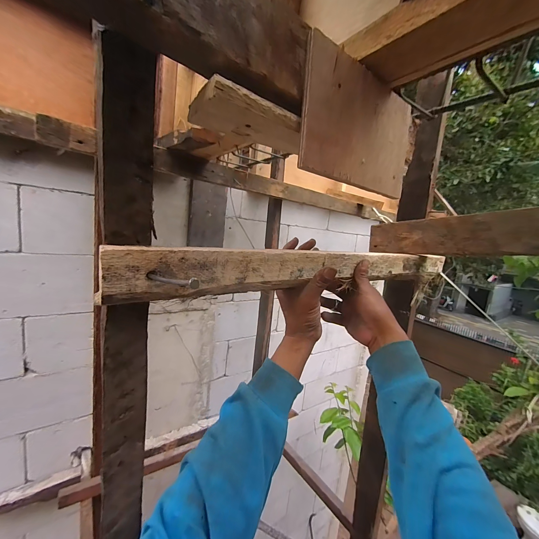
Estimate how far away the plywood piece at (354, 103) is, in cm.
31.2
